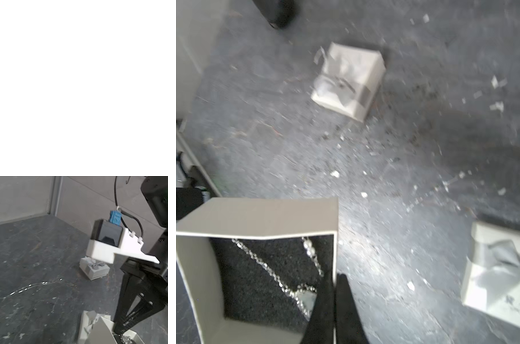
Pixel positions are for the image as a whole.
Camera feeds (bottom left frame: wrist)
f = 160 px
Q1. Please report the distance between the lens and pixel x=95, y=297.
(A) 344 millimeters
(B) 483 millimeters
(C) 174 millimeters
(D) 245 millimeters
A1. (B) 483 millimeters

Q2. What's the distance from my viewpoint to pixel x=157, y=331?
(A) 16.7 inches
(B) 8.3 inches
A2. (A) 16.7 inches

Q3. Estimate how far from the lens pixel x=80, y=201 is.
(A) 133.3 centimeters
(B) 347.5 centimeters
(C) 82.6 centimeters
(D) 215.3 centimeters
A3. (C) 82.6 centimeters

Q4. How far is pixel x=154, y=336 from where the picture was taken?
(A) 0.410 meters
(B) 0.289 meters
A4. (A) 0.410 meters

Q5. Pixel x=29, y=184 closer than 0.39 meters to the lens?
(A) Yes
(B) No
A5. (B) No

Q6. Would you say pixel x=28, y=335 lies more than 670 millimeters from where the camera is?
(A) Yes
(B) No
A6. (B) No

